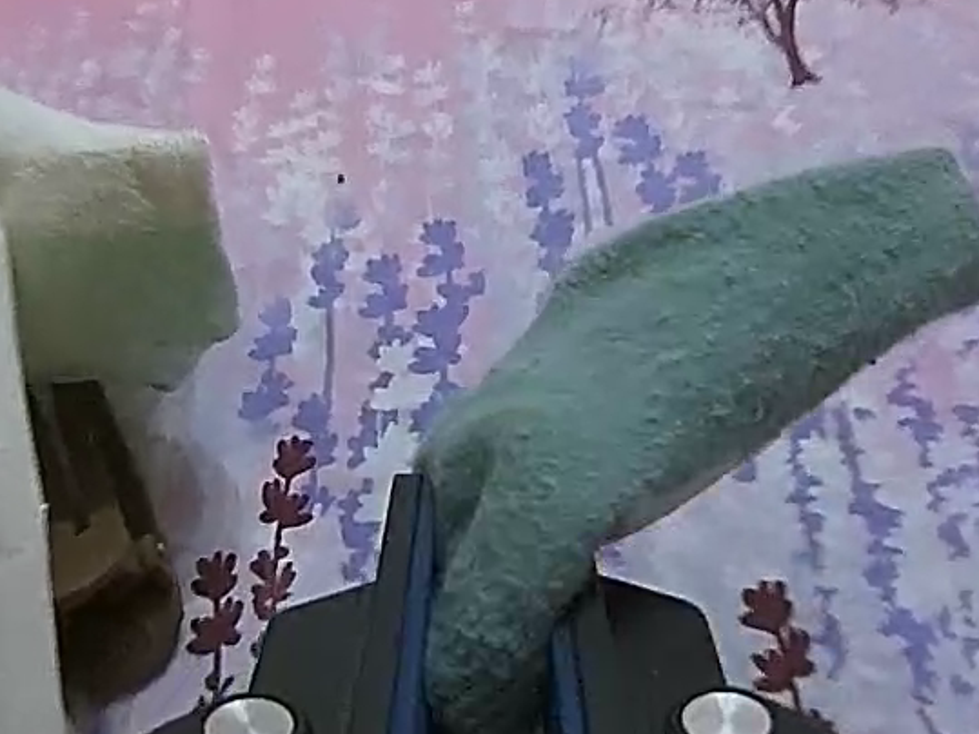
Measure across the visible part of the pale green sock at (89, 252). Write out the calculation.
Physical size ≈ 4.9 cm
Edge pixels: (61, 112), (117, 389)
Size in pixels = √((117 − 61)² + (389 − 112)²) = 283 px
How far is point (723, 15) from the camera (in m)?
0.277
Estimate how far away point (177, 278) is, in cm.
18.4
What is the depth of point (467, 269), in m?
0.229
